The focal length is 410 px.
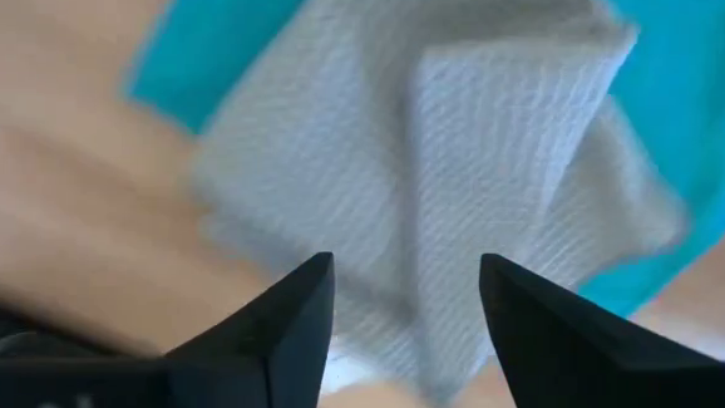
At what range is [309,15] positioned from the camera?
0.570 feet

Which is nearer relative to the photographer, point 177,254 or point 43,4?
point 43,4

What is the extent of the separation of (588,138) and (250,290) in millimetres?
189

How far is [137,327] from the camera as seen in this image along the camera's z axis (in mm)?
228

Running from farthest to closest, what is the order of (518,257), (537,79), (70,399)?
(518,257), (537,79), (70,399)

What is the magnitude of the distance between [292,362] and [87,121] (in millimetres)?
180

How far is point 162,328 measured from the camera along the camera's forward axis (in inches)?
9.01

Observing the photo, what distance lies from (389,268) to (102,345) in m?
0.167

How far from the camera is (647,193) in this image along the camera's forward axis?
0.202m

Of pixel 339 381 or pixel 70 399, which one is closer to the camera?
pixel 70 399

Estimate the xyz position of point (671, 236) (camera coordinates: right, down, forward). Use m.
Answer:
(0.155, 0.016, 0.197)

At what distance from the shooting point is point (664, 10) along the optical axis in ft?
0.589

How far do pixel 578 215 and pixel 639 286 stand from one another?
6.5cm

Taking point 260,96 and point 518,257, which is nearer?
point 260,96

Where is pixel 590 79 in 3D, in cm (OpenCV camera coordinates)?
(9.0, -4.9, 15.6)

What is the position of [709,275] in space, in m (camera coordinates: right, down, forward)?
(0.205, 0.042, 0.232)

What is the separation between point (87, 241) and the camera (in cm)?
20.9

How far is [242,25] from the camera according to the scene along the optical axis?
6.90 inches

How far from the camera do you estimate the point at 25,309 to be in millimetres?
222

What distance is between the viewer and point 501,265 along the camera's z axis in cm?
9.4

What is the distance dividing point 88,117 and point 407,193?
0.151m

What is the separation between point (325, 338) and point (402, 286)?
0.136m

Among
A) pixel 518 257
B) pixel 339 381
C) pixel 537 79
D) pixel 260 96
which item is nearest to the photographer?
pixel 537 79
